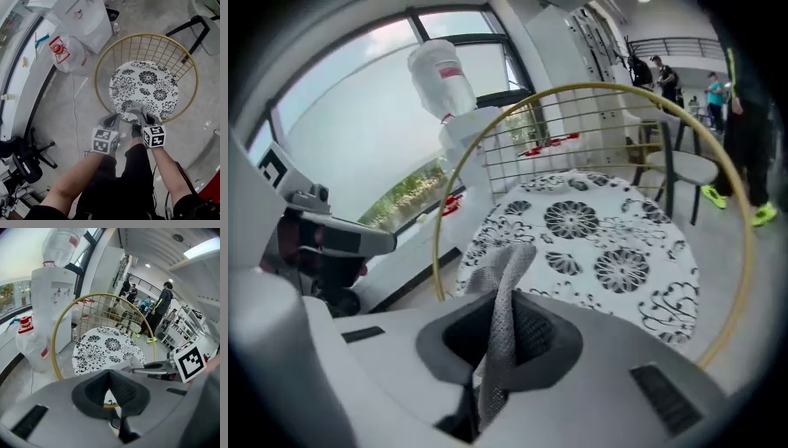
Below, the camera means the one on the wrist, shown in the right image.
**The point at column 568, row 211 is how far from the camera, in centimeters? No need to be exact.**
The distance between the lens and the point at column 568, row 211 is 25 cm.

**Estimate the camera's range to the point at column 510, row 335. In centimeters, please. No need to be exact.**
The camera is separated from the point at column 510, row 335 by 8 cm.

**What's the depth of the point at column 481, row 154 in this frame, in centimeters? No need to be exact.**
The point at column 481, row 154 sits 60 cm from the camera.

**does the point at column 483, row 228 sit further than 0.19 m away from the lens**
yes

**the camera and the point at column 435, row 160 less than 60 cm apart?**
no

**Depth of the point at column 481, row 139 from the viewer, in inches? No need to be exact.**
The point at column 481, row 139 lies at roughly 12 in from the camera.

